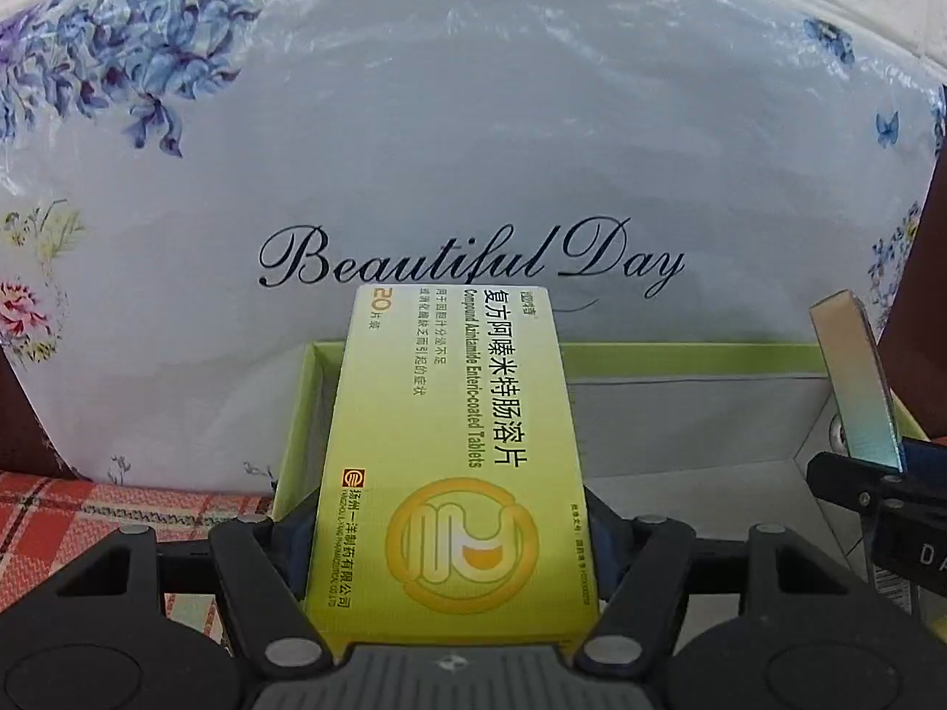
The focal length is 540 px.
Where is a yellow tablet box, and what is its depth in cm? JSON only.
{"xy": [452, 522], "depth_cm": 11.4}
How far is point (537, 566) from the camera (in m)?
0.107
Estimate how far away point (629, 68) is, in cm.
16.5
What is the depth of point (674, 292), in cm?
21.9
